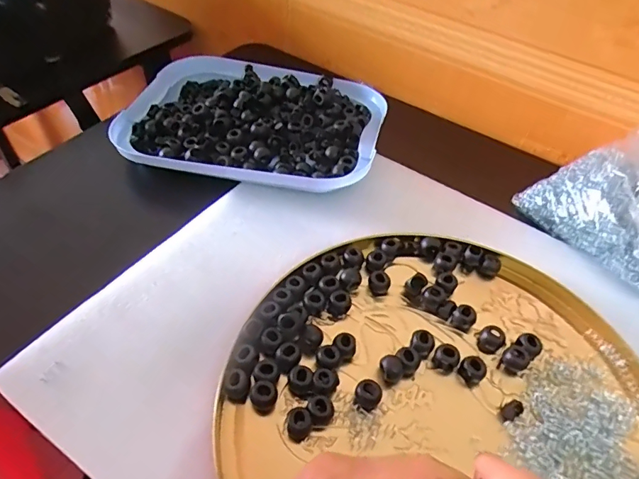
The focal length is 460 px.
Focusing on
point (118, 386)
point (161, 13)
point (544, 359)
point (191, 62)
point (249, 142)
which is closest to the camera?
point (118, 386)

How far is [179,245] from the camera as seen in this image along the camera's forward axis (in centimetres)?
37.6

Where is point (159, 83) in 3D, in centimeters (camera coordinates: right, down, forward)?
(-16.5, -16.1, 47.3)

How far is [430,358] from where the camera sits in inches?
13.05

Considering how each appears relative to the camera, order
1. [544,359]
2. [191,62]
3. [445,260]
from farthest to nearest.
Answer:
[191,62]
[445,260]
[544,359]

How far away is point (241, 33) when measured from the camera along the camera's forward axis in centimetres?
61.7

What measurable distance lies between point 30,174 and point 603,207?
49.1 centimetres

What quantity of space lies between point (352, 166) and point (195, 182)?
0.189 metres

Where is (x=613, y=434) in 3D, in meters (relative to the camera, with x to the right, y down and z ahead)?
(0.189, 0.125, 0.294)

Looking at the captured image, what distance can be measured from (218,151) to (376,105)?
180 mm

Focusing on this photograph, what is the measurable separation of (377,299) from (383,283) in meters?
0.014

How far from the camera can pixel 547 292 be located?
373 mm

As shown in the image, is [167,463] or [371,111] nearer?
[167,463]

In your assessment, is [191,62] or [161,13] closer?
[191,62]

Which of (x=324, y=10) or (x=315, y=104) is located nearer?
(x=315, y=104)

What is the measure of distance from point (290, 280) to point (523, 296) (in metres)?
0.189

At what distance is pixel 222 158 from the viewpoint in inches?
16.48

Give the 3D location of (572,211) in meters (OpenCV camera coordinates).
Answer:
(0.224, -0.025, 0.405)

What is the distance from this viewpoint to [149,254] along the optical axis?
14.33 inches

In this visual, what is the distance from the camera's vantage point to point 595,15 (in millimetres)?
396

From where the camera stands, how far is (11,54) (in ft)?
1.392

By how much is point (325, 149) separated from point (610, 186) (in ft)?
0.815

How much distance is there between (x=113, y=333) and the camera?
1.059 feet
